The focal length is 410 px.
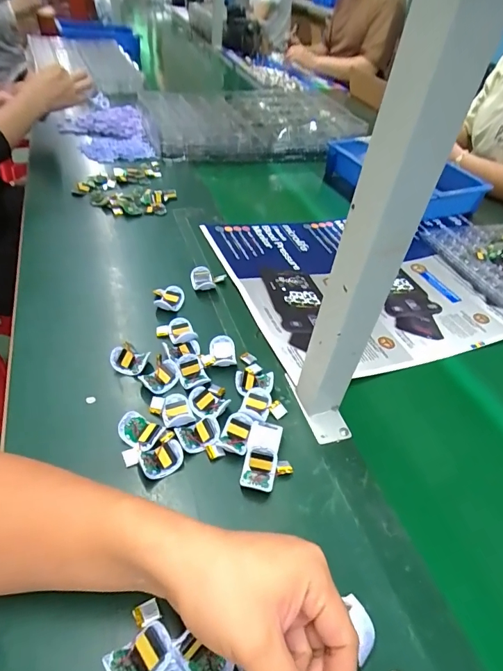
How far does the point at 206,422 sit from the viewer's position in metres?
0.420

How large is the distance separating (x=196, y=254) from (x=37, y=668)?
502 millimetres

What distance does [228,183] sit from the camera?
93.9cm

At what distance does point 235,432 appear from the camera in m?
0.417

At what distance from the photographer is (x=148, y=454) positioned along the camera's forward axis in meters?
0.392

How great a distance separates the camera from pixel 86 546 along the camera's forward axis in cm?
26.1

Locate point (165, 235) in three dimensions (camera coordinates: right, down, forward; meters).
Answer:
(-0.145, -0.168, 0.687)

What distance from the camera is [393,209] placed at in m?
0.271

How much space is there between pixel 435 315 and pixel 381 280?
34.8cm

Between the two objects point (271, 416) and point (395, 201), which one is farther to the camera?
point (271, 416)

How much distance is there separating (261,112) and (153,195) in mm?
480

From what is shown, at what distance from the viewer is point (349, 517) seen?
373mm

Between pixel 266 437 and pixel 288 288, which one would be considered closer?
pixel 266 437

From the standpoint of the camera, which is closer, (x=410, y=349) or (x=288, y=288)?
(x=410, y=349)

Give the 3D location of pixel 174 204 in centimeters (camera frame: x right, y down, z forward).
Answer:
(-14.5, -24.7, 77.6)

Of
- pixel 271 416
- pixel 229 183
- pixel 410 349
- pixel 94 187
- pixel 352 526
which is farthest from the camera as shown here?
pixel 229 183

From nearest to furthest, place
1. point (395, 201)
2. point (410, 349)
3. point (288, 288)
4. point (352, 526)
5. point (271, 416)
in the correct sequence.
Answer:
point (395, 201), point (352, 526), point (271, 416), point (410, 349), point (288, 288)

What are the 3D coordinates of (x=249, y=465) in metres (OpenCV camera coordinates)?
(-0.002, 0.125, 0.394)

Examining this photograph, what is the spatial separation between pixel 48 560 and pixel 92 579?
3.2cm

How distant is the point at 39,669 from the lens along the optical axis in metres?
0.288

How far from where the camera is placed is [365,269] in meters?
0.310

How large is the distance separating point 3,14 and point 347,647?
242.1cm

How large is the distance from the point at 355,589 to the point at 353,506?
0.069 metres
